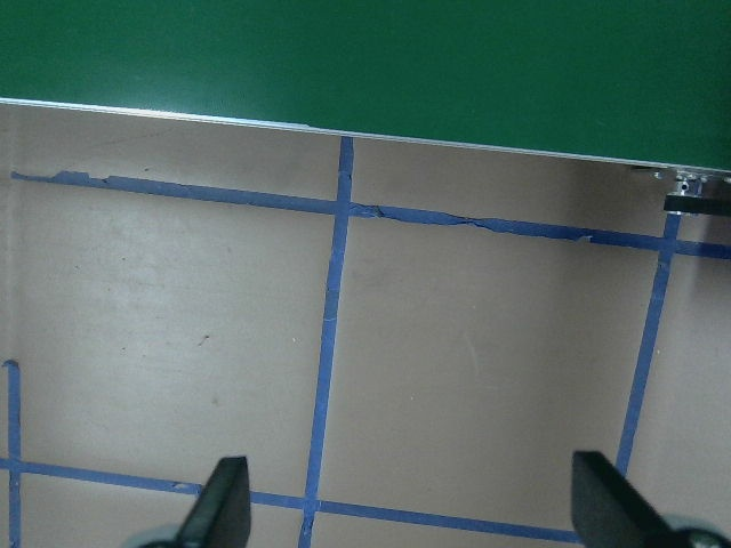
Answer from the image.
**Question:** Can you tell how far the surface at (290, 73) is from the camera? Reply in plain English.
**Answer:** 309 mm from the camera.

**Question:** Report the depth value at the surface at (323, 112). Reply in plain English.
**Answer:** About 311 mm from the camera.

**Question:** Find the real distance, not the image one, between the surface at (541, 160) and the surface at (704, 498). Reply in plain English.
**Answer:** Close to 295 mm.

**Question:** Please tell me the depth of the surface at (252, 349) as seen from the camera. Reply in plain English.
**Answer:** 410 mm from the camera.

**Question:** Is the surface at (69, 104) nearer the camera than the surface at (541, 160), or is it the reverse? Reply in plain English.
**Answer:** The surface at (69, 104), I think.

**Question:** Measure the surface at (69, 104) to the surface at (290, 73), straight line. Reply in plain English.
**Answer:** Close to 134 mm.

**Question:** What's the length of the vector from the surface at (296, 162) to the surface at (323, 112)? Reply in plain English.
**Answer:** Straight line: 80 mm.

